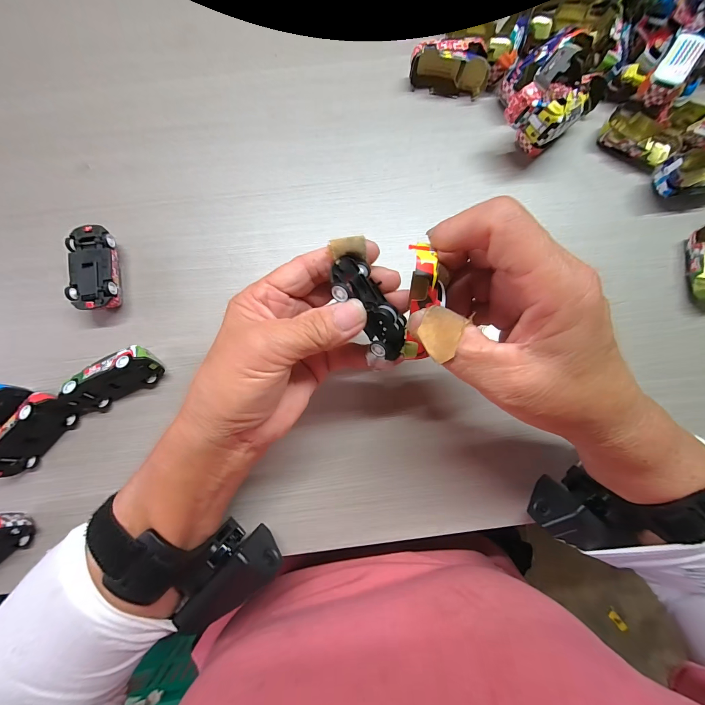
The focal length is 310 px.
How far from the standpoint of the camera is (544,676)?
0.156m

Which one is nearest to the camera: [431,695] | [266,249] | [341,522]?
[431,695]

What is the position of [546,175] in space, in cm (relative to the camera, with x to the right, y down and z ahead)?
(17.2, -15.8, 27.7)

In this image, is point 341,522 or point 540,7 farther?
point 540,7

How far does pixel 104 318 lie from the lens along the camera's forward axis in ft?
0.804

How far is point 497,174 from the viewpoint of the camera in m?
0.275

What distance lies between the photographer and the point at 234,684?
6.69 inches

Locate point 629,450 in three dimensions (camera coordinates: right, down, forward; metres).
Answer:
(0.130, 0.046, 0.145)

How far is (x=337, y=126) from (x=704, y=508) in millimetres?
357

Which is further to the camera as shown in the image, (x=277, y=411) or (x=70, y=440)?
(x=70, y=440)

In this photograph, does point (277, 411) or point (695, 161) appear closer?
point (277, 411)

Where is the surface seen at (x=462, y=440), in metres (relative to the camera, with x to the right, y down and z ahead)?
(0.084, 0.067, 0.238)

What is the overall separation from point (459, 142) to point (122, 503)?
0.365 metres

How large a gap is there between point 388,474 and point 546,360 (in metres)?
0.149

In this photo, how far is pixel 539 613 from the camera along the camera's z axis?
18.7 centimetres

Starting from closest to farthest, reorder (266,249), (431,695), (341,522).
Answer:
(431,695)
(341,522)
(266,249)

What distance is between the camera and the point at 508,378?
131mm

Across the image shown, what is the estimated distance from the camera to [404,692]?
15.2 cm

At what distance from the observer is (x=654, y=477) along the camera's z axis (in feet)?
0.504

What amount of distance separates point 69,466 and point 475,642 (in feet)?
0.979

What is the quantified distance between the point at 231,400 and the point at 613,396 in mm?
170

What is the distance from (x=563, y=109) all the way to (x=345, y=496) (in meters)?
0.327

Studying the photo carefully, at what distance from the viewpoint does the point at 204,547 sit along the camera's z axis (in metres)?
0.186
